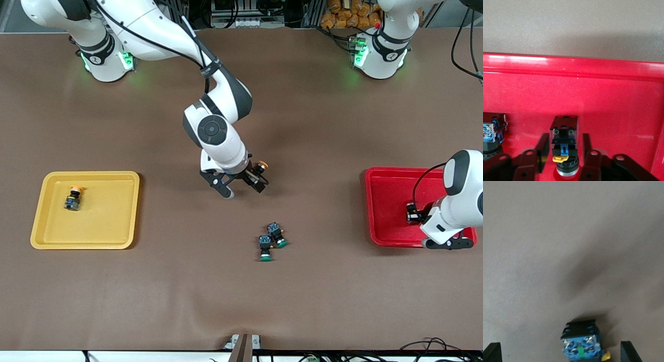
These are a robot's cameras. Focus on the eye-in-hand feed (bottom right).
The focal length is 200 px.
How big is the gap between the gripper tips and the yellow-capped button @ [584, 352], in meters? About 0.038 meters from the yellow-capped button @ [584, 352].
